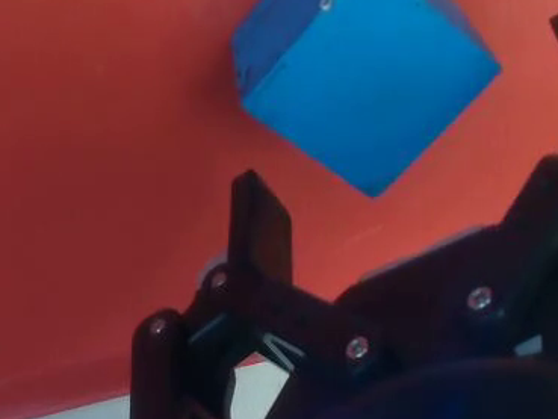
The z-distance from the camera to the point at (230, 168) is 30 cm.
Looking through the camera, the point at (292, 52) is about 22 cm away.
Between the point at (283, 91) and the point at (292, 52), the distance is 1 cm.
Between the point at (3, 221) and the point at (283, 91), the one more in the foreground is the point at (283, 91).
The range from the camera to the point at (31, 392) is 35 cm.
